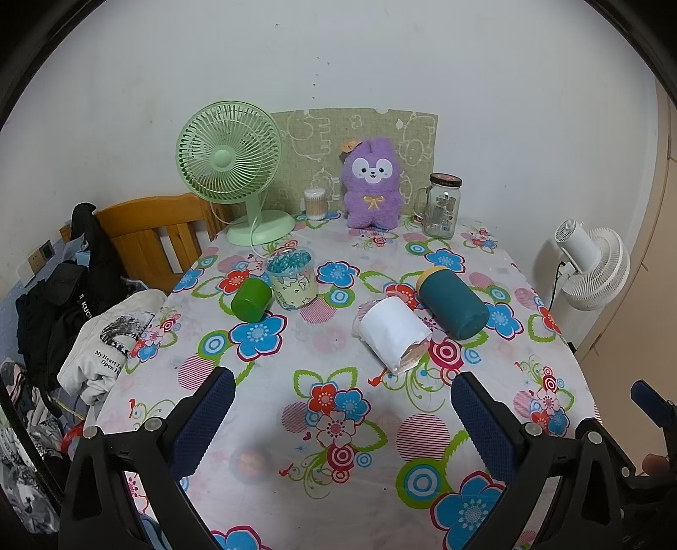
Query: 110 mm: is the green cup near x=250, y=302 wider than that? Reply YES or NO.
Result: NO
Query: Pick the farther one: the purple plush near x=372, y=201 or the green fan near x=229, y=147.
Result: Of the purple plush near x=372, y=201 and the green fan near x=229, y=147, the one sitting further away is the purple plush.
